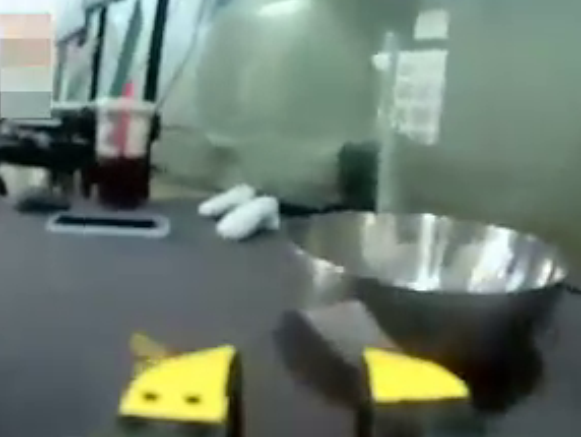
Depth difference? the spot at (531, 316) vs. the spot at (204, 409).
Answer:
12.8 cm
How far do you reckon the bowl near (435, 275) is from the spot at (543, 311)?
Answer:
11.6 cm
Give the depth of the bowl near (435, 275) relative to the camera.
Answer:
32.2 cm
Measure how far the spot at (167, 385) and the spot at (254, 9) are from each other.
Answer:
112.1 cm
